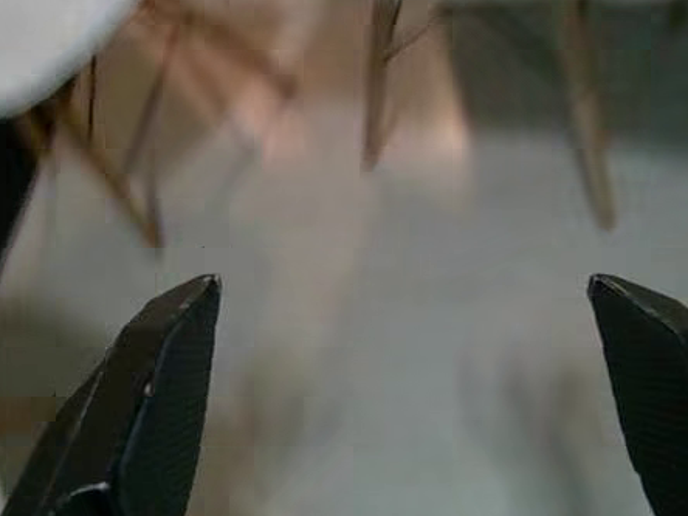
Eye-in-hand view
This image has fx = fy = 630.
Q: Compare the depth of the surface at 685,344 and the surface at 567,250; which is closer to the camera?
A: surface at 685,344
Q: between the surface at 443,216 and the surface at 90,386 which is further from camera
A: surface at 443,216
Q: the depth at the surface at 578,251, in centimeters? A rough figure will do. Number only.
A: 89
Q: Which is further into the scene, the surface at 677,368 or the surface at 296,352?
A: surface at 296,352
